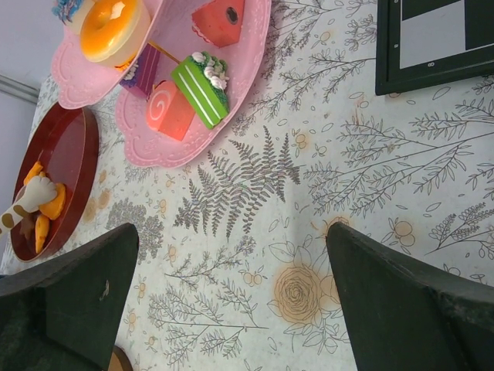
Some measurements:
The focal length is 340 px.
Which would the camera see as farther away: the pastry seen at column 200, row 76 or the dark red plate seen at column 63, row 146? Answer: the dark red plate
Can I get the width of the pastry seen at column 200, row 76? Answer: approx. 47 mm
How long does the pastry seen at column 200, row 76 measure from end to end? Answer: approx. 68 mm
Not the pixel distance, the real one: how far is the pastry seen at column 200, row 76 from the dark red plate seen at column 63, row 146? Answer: approx. 419 mm
